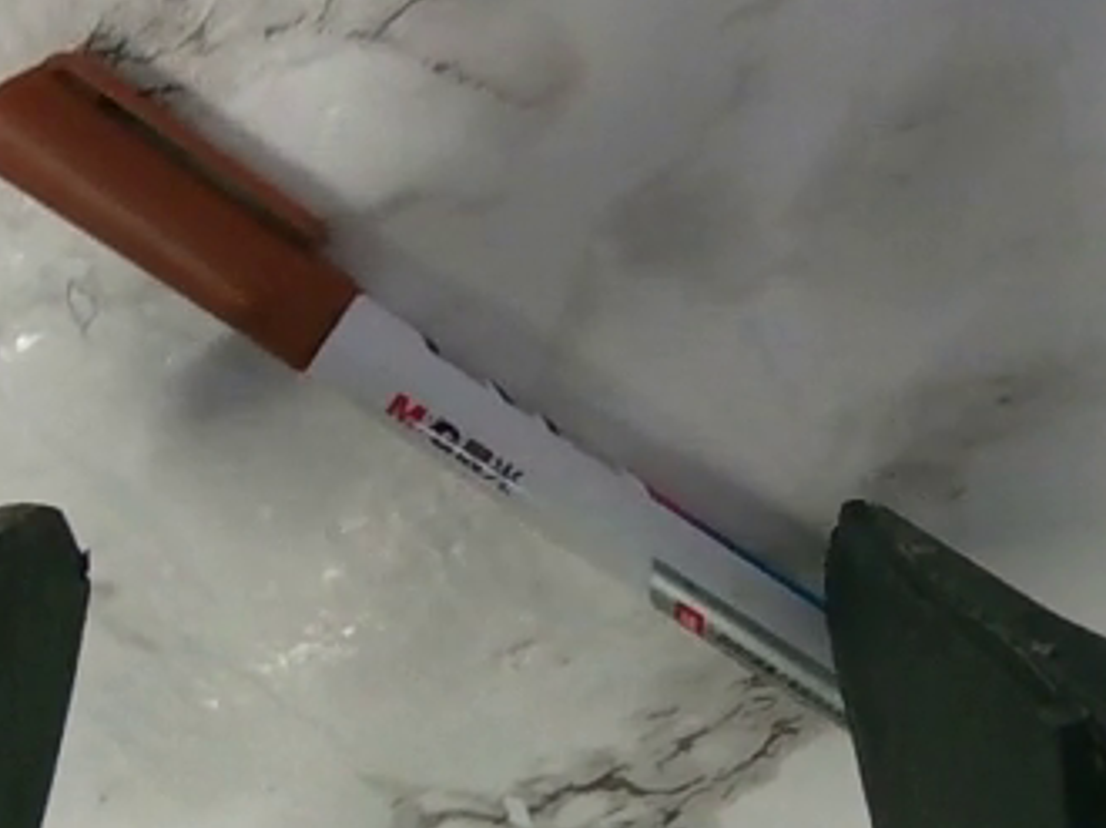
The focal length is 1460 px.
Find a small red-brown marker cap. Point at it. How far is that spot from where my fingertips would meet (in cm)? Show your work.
Where the fingertips would meet: at (450, 534), depth ≈ 14.9 cm
Small red-brown marker cap: at (102, 155), depth ≈ 14.7 cm
Ahead = object depth - fingertip depth = 14.7 - 14.9 = -0.2 cm
Right of the fingertips ≈ -3.5 cm
Down from the fingertips ≈ -3.8 cm
Straight-line distance = √(ahead² + right² + down²) = √((-0.2)² + (-3.5)² + (-3.8)²) = 5.2 cm
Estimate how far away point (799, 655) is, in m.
0.160
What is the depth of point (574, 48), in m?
0.139
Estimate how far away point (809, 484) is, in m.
0.153
